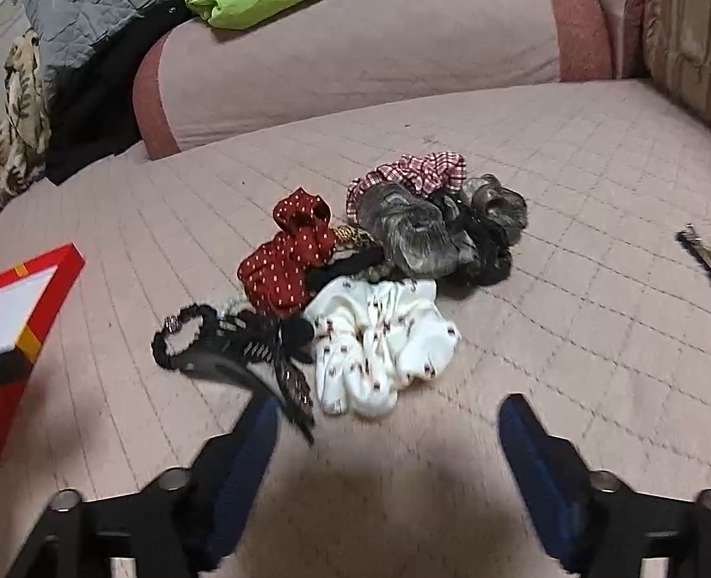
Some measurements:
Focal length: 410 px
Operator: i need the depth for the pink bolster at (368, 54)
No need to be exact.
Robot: I'd estimate 50 centimetres.
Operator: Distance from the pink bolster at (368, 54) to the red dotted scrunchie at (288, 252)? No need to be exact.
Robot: ~40 centimetres
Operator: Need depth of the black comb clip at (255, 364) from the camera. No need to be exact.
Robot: It's roughly 24 centimetres from the lens.
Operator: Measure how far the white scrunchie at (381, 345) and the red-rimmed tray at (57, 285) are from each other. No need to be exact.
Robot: About 37 centimetres apart.
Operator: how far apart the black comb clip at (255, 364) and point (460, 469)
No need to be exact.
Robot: Close to 13 centimetres.
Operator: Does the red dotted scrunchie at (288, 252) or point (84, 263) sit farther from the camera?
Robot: That's point (84, 263).
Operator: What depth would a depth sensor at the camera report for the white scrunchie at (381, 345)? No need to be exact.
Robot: The camera is 19 centimetres from the white scrunchie at (381, 345).
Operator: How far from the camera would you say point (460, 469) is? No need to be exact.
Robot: Around 17 centimetres.
